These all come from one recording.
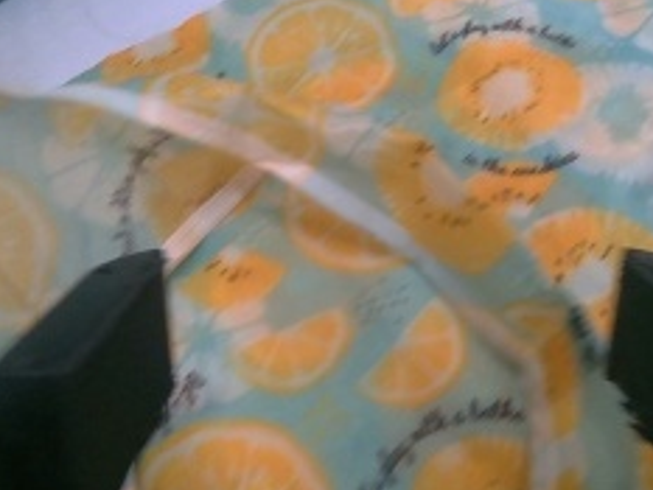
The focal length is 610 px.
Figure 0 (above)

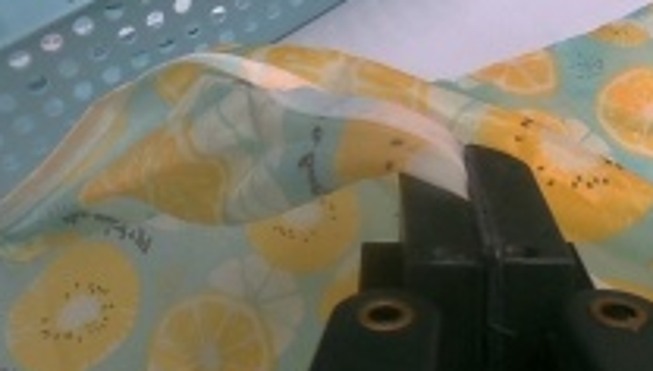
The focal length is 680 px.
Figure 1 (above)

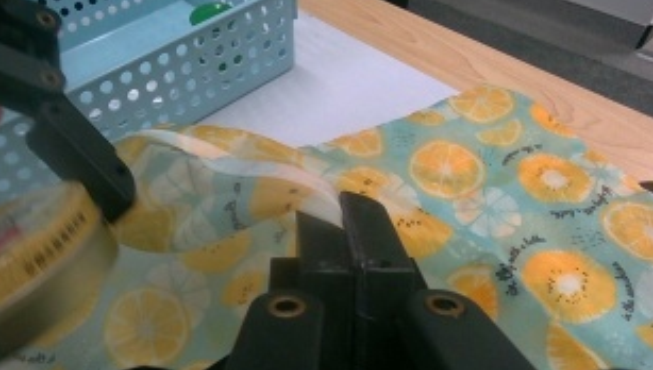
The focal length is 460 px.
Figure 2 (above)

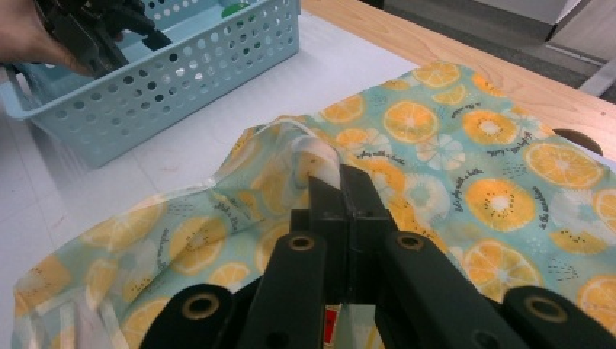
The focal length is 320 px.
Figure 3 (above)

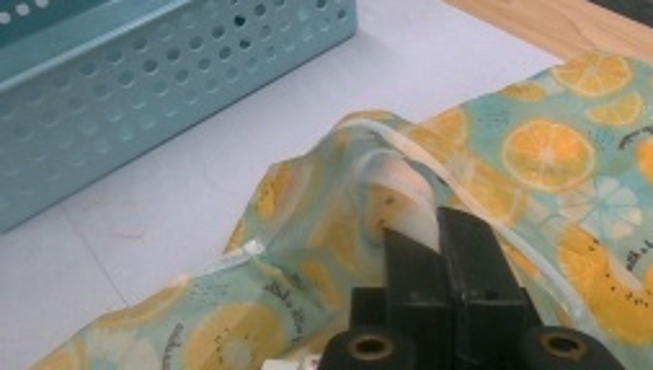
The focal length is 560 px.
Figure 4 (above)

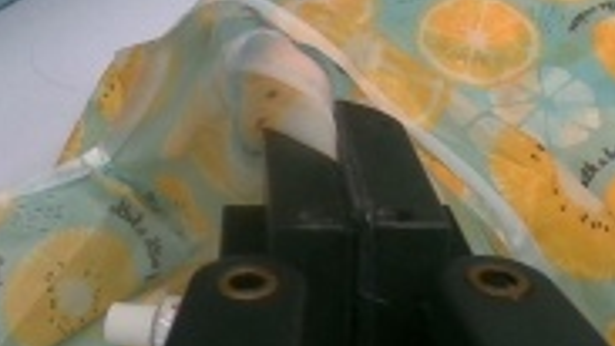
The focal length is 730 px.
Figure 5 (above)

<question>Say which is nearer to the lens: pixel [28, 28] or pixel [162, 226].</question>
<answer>Pixel [162, 226]</answer>
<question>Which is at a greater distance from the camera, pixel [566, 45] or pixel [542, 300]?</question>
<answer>Pixel [566, 45]</answer>
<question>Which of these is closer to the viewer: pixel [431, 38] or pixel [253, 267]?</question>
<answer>Pixel [253, 267]</answer>
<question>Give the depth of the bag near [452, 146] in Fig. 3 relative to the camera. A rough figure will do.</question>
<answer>278mm</answer>
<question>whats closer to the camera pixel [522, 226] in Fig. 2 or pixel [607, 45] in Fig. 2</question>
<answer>Pixel [522, 226] in Fig. 2</answer>
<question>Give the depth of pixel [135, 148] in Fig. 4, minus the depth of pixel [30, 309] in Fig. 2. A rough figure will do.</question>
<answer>246mm</answer>
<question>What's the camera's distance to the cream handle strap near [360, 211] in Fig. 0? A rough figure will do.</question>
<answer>187mm</answer>
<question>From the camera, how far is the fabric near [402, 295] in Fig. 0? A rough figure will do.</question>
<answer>173mm</answer>
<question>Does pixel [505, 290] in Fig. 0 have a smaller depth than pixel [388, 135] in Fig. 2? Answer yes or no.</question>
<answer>Yes</answer>
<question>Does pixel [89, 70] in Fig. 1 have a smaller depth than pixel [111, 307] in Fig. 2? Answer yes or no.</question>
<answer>No</answer>
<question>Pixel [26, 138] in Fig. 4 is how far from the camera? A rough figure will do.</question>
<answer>310mm</answer>
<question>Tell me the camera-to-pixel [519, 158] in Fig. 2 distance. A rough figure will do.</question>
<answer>331mm</answer>
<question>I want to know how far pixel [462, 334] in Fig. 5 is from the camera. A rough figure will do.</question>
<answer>71mm</answer>
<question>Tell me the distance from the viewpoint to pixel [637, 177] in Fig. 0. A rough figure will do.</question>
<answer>179mm</answer>
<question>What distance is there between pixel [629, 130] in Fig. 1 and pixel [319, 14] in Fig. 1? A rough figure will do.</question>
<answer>182mm</answer>
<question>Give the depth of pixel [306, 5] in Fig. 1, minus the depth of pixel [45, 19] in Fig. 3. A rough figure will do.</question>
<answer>109mm</answer>
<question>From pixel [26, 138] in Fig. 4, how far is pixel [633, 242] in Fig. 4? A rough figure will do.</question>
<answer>312mm</answer>
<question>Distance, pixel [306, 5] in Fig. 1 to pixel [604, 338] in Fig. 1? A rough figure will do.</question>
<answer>333mm</answer>
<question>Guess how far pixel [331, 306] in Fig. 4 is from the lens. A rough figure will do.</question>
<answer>235mm</answer>
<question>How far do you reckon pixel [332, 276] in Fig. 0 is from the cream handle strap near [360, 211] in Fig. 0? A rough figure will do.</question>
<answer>23mm</answer>
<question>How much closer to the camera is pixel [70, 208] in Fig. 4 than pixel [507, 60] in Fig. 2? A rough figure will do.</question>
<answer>113mm</answer>
